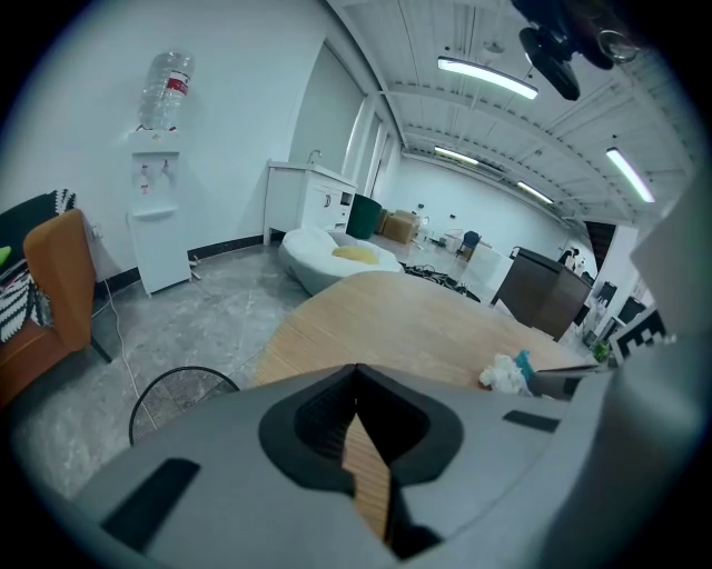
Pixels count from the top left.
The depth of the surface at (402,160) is 4.7 metres.
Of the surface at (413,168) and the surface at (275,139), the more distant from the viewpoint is the surface at (413,168).
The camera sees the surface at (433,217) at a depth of 5.0 metres.
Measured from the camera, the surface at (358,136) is 2.3 metres away.
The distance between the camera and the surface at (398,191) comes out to 5.1 metres.
